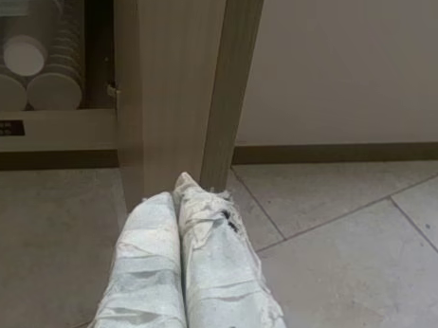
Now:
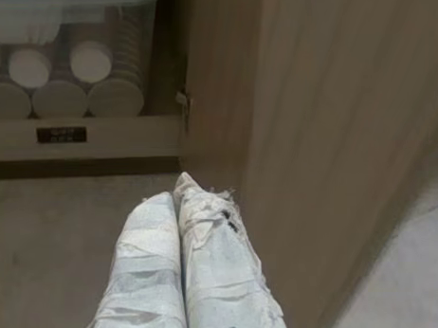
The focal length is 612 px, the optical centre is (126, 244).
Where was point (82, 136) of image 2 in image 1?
[19, 130]
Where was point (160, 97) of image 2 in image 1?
[97, 90]
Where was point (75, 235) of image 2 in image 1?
[14, 227]
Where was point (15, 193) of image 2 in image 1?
out of view
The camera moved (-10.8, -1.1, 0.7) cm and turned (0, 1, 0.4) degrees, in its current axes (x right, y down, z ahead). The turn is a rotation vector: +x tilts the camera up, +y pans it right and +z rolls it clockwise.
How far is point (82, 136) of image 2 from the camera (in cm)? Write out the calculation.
Same point in image 1: (19, 130)
Lens distortion: small
With the camera's turn undone = (19, 130) rotated by (0, -1, -0.4) degrees = (7, 130)
Shift in x = 7 - 82 = -75 px
Pixels from centre = 7 - 126 = -119 px
Depth = (focal length × move right - pixels from centre × move ahead) / shift = (612 × (-10.8) - (-119) × 0.7) / (-75) = (-6609.6 - (-83.3)) / (-75) = -6526.3 / (-75) = 87.0 cm
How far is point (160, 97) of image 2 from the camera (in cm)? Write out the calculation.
Same point in image 1: (97, 90)
Lens distortion: small
With the camera's turn undone = (97, 90) rotated by (0, -1, -0.4) degrees = (85, 90)
Shift in x = 85 - 160 = -75 px
Pixels from centre = 85 - 126 = -41 px
Depth = (focal length × move right - pixels from centre × move ahead) / shift = (612 × (-10.8) - (-41) × 0.7) / (-75) = (-6609.6 - (-28.7)) / (-75) = -6580.9 / (-75) = 87.7 cm
